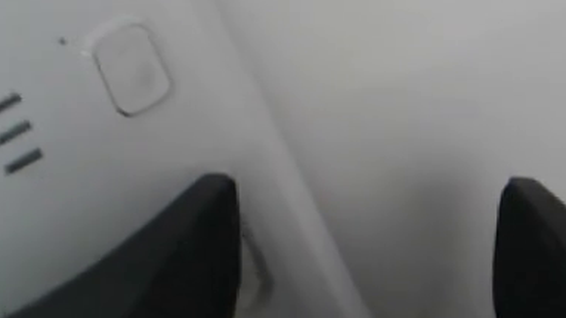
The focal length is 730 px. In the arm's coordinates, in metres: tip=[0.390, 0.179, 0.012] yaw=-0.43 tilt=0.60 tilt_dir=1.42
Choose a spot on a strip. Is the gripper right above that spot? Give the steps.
Strip: pixel (27, 160)
Spot straight below the gripper: (387, 259)
Error right in the image ≈ -0.063 m
Error up in the image ≈ 0.018 m
Image right, in the arm's axes = (cos(yaw), sin(yaw)) = (cos(-0.43), sin(-0.43)) = (0.909, -0.417)
Image up, in the arm's axes = (-sin(yaw), cos(yaw)) = (0.417, 0.909)
Move = error right × image right + error up × image up = -0.063 × (0.909, -0.417) + 0.018 × (0.417, 0.909) = (-0.050, 0.043) m
New position = tip + move = (0.390, 0.179) + (-0.050, 0.043) = (0.340, 0.222) m
Length of the move = √((-0.050)² + 0.043²) = 0.066 m
Lined up (within 0.02 m)? 0.066 ≥ 0.02, so no
